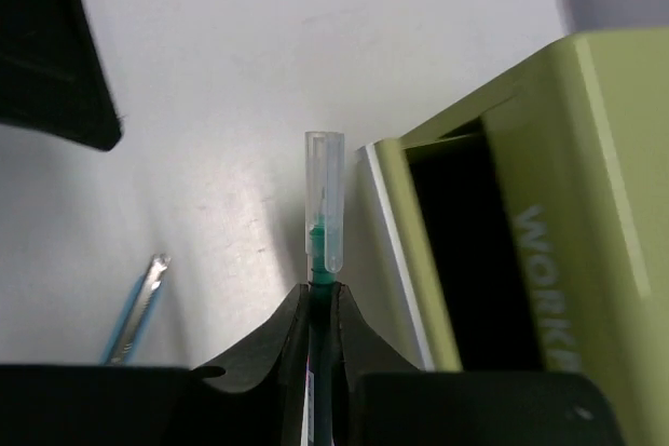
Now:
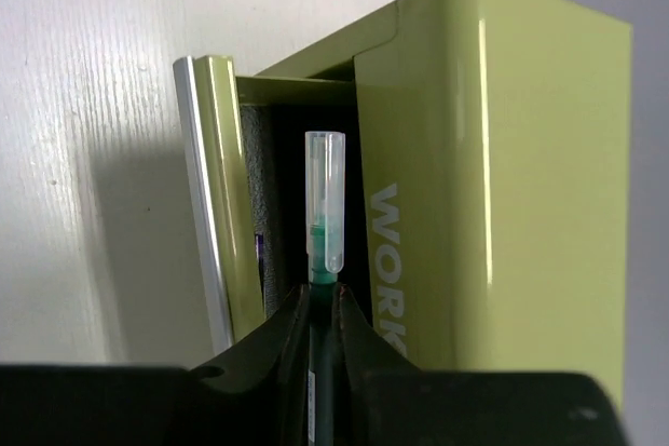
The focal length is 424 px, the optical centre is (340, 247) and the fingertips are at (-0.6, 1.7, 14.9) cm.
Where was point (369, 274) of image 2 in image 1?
[523, 282]
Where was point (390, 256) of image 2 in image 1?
[541, 263]
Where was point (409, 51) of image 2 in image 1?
[530, 102]
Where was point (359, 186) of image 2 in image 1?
[501, 211]
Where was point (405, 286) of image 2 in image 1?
[562, 286]
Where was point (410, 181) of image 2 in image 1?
[548, 200]
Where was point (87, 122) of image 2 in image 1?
[280, 203]
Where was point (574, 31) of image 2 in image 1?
out of view
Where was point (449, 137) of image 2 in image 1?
[578, 159]
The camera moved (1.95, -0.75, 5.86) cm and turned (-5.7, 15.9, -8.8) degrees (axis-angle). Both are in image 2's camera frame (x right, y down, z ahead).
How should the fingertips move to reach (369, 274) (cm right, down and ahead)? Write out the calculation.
Same point in image 1: (523, 282)
Lens distortion: small, but the point shifts too little to triangulate reliably
Estimated depth ~ 20.7 cm
Right of the camera = (x - centre x) * depth / focal length = (369 - 340) * 20.7 / 424 = 1.4 cm
Down from the camera = (y - centre y) * depth / focal length = (274 - 247) * 20.7 / 424 = 1.3 cm
Offset = (right, down, depth) - fingertips = (1.4, 1.3, 20.7) - (-0.6, 1.7, 14.9) = (2.0, -0.4, 5.8) cm
If I closed now, would that point be between the fingertips? no
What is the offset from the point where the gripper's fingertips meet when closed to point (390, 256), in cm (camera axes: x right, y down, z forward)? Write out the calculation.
Same point in image 1: (541, 263)
Lens distortion: small, but the point shifts too little to triangulate reliably
Estimated depth ~ 19.0 cm
Right of the camera = (x - centre x) * depth / focal length = (390 - 340) * 19.0 / 424 = 2.2 cm
Down from the camera = (y - centre y) * depth / focal length = (256 - 247) * 19.0 / 424 = 0.4 cm
Offset = (right, down, depth) - fingertips = (2.2, 0.4, 19.0) - (-0.6, 1.7, 14.9) = (2.8, -1.3, 4.1) cm
If I closed now, would that point be between the fingertips? no
